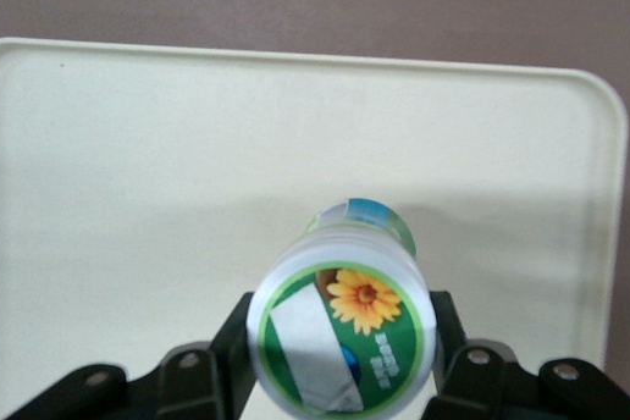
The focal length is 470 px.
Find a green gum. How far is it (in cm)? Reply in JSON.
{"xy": [344, 326], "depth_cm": 12.8}
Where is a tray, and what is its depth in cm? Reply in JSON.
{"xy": [166, 170], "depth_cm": 28.8}
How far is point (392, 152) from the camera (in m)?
0.28
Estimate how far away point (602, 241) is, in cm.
28.1
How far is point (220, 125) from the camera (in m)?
0.28
